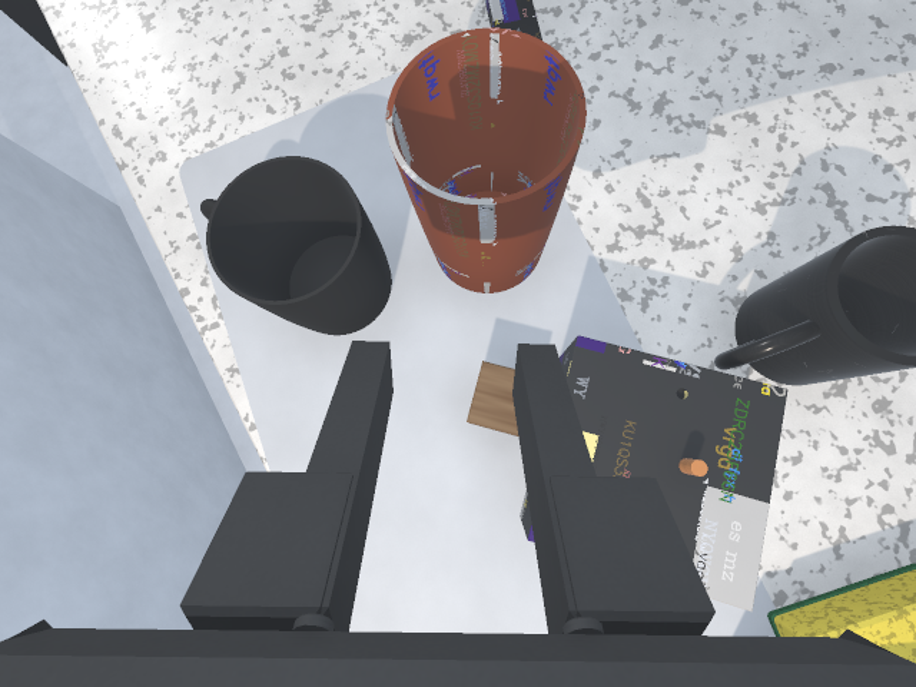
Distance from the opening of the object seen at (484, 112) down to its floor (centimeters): 13.2
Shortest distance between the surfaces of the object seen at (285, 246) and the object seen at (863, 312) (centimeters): 20.9
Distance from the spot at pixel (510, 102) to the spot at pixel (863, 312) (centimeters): 25.2
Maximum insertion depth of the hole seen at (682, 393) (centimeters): 0.4
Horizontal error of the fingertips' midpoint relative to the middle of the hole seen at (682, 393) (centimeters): 10.9
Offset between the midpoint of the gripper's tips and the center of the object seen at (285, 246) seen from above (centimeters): 13.5
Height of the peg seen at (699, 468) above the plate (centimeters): 1.4
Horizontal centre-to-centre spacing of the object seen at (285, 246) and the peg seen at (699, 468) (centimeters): 24.4
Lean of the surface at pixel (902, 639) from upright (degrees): 90
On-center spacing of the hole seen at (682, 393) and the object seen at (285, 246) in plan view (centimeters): 22.8
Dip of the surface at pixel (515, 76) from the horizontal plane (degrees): 89
